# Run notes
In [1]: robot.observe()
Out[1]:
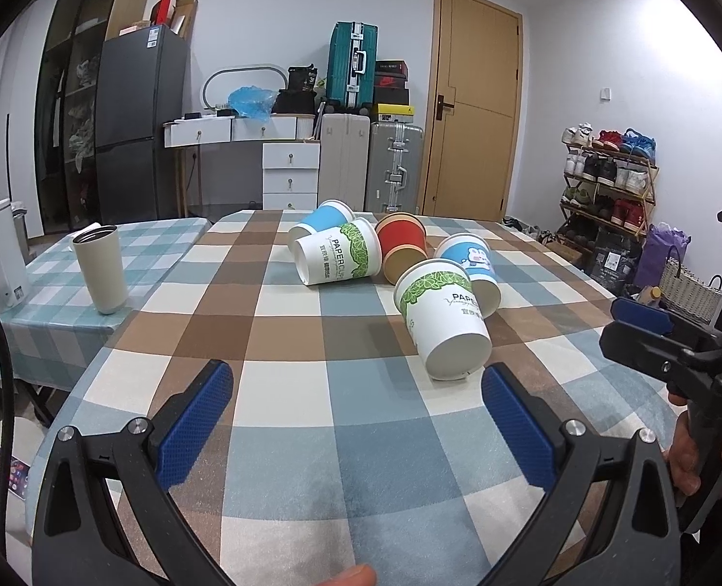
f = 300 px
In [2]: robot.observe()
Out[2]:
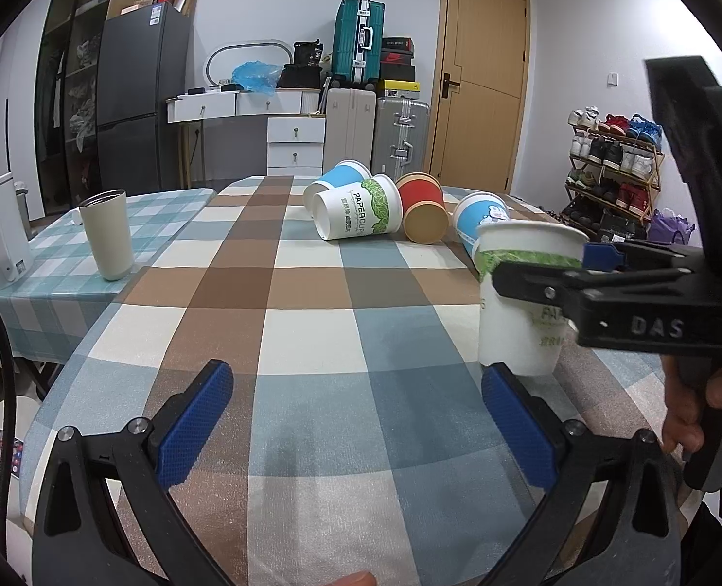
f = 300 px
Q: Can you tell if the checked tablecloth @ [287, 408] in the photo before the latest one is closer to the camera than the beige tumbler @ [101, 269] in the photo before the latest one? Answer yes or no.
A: Yes.
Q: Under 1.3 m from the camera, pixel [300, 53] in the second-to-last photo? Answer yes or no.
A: No.
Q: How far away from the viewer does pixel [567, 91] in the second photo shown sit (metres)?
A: 1.845
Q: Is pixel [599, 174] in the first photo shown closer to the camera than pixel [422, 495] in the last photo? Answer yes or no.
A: No.
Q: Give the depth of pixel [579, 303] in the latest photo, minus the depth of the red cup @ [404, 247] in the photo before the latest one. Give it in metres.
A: -0.259
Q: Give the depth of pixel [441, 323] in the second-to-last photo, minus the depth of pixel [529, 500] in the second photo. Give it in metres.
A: 0.105
